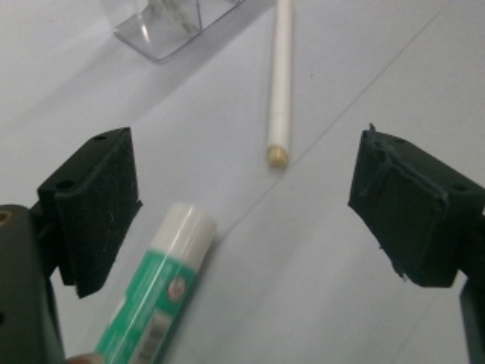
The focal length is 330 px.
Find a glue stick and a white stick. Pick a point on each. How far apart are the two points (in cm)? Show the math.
Glue stick: at (162, 291), depth ~ 13.8 cm
White stick: at (281, 81), depth ~ 20.9 cm
Offset across the image ~ 12.7 cm
Depth offset = 20.9 - 13.8 = 7.1 cm
Distance = sqrt(offset across the image**2 + depth offset**2) = sqrt(12.7**2 + 7.1**2) = 14.5 cm
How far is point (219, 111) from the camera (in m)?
0.209
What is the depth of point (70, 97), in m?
0.225
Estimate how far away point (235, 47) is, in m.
0.234
